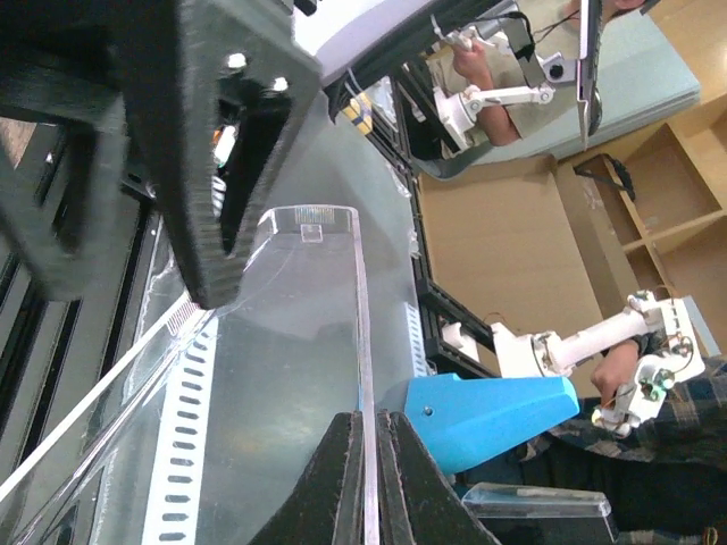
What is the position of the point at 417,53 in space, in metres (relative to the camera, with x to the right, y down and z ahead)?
(0.078, -0.350, 0.696)

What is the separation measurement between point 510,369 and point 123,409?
0.752m

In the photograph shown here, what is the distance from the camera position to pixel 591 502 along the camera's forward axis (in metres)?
0.440

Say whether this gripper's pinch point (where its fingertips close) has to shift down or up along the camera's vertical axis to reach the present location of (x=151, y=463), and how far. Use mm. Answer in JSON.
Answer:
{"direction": "down", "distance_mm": 90}

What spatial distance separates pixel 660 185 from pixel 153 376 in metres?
4.127

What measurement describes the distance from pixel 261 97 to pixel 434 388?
514 mm

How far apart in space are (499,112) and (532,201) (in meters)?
2.029

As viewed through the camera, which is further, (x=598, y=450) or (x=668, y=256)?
(x=668, y=256)

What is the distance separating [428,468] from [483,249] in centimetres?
328.9

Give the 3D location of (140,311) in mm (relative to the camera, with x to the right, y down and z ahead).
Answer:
(-168, 26, 327)

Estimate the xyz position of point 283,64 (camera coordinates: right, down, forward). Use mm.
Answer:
(-23, -58, 121)

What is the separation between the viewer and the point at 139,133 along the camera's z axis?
10.0 centimetres

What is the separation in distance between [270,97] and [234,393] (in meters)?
0.297

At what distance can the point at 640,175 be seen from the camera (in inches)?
142.12

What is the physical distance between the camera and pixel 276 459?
0.381 m

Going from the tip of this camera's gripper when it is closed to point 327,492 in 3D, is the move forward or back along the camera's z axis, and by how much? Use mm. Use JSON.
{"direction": "back", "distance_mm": 35}

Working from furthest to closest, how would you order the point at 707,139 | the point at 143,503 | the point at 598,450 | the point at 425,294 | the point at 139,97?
the point at 707,139, the point at 598,450, the point at 425,294, the point at 143,503, the point at 139,97

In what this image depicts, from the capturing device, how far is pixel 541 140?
3.177 m

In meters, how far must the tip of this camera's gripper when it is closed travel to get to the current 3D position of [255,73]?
0.095

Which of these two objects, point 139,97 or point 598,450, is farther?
point 598,450

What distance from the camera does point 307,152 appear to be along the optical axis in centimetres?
62.0

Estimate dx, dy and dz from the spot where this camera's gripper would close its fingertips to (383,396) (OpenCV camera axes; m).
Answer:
(0.019, 0.116, 0.461)

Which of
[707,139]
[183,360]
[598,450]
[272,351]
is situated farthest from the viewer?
[707,139]

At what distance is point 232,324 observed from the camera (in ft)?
1.295

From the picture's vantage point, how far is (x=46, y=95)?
0.135m

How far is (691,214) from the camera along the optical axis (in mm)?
3352

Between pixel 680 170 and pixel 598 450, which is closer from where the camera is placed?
pixel 598 450
